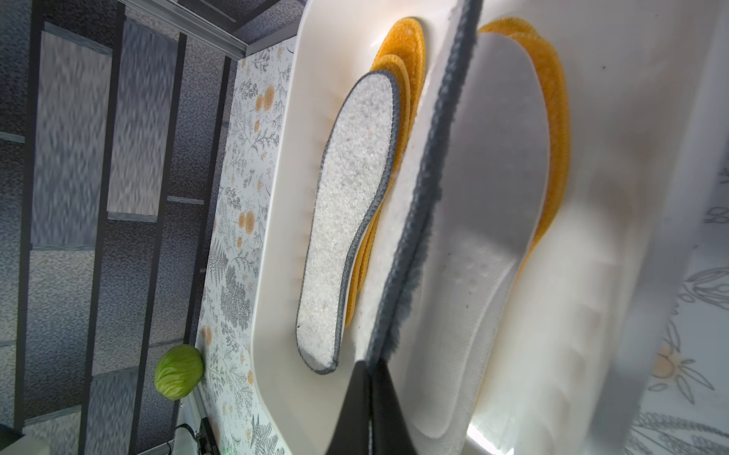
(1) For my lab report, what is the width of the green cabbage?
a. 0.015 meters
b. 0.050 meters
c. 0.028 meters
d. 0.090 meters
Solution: d
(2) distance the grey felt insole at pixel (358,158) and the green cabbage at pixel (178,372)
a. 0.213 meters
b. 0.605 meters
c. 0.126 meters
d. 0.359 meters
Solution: b
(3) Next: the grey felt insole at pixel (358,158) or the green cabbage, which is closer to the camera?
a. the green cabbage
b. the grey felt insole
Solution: b
